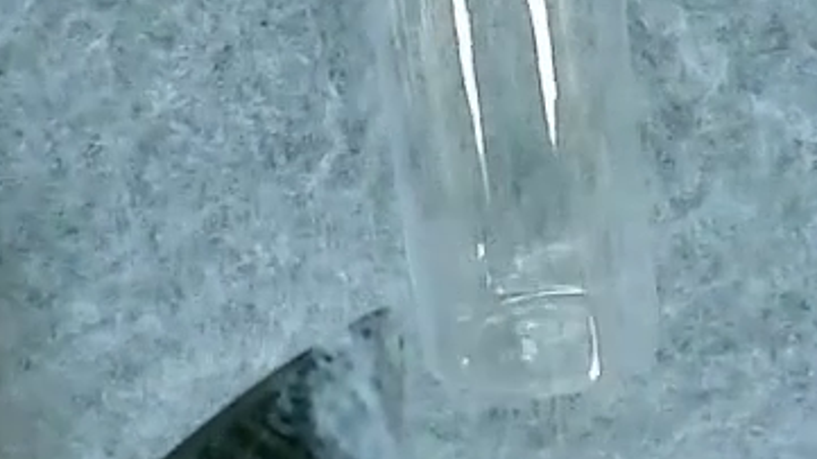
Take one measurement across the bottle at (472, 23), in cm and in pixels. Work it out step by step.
True size ≈ 4.6 cm
Edges: (373, 39), (623, 0)
Apparent size = √((623 - 373)² + (39 - 0)²) = 253 px
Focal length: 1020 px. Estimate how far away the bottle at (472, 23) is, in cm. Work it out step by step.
Depth = focal length · true size / apparent size = 1020 · 4.6 / 253 = 18.5 cm
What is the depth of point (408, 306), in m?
0.200
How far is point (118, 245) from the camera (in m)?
0.202
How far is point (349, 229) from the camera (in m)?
0.197
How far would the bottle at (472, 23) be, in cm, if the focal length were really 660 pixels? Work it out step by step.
Depth = focal length · true size / apparent size = 660 · 4.6 / 253 = 12.0 cm
